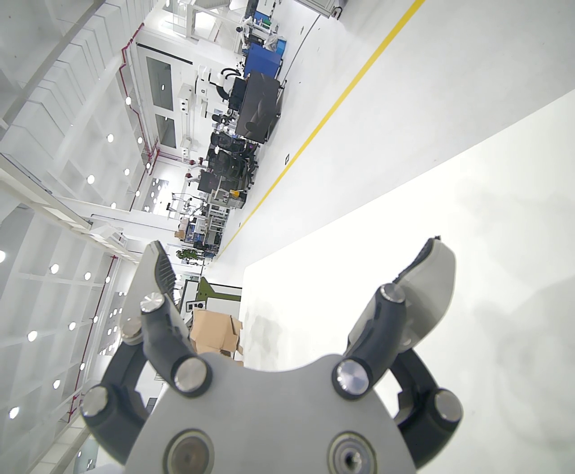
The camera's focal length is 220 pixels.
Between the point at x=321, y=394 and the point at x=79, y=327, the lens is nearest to the point at x=321, y=394.
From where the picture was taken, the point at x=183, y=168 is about 6.14 m away.
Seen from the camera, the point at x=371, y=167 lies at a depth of 1.26 m.
